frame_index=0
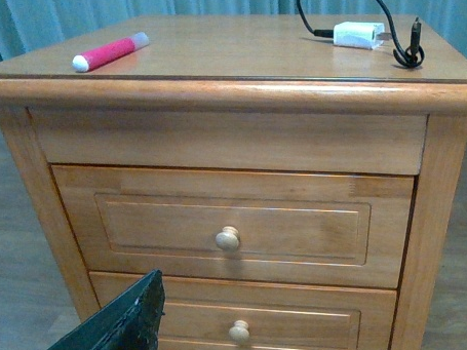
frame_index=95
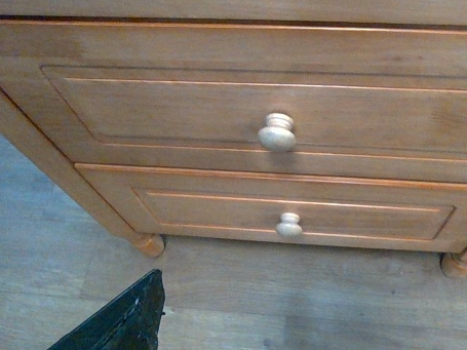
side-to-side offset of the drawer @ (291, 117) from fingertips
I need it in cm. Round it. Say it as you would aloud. left by one centimetre
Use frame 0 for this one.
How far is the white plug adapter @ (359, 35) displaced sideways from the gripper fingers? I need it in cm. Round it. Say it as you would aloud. right by six centimetres
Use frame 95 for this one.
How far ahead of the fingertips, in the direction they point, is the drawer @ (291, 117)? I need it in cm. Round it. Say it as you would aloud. eighteen centimetres
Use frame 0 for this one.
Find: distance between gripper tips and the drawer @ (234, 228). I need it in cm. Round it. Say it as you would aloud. thirty-four centimetres
